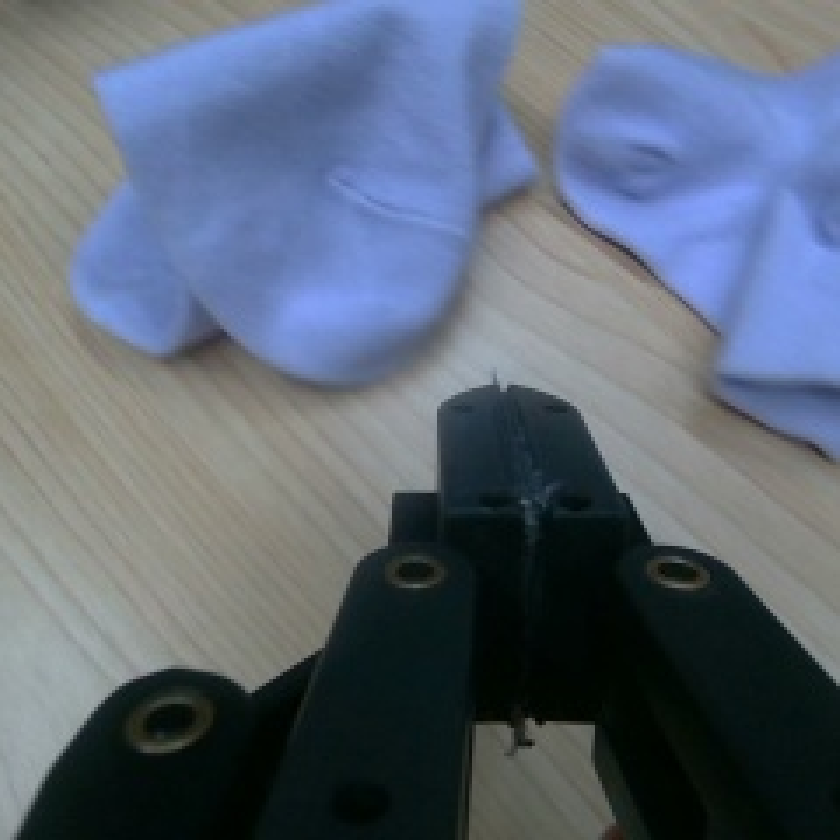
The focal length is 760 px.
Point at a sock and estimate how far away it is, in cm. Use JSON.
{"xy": [320, 145], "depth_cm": 13.9}
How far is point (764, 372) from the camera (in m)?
0.136
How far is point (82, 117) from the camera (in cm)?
18.5
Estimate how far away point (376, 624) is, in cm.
6.4
